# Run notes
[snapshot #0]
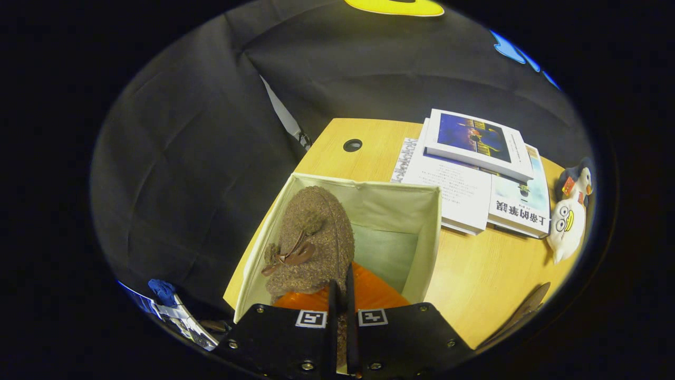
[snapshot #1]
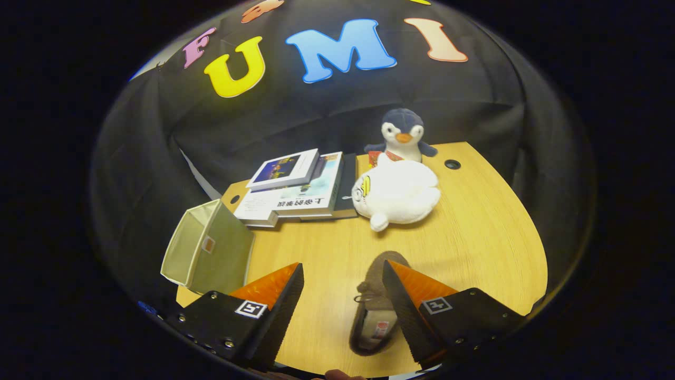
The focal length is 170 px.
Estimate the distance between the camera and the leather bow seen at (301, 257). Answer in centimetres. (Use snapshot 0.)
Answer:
11.5cm.
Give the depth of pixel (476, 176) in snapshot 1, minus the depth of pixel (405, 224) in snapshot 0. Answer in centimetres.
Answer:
15.3cm.
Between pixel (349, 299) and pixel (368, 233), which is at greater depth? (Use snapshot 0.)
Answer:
Pixel (368, 233).
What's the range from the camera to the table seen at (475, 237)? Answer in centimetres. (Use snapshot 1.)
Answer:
28.6cm.
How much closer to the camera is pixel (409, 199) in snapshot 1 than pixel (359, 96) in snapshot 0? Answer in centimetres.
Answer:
18.6cm.
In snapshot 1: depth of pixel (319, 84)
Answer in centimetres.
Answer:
50.4cm.
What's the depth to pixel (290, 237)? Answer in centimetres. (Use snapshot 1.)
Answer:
42.8cm.
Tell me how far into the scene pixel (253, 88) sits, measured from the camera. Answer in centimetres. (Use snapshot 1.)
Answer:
50.0cm.
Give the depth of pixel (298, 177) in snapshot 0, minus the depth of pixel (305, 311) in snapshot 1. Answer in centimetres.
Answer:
-4.1cm.
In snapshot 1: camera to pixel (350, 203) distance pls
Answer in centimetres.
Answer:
41.3cm.
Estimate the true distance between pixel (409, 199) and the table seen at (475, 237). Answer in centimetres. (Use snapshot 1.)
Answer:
18.6cm.
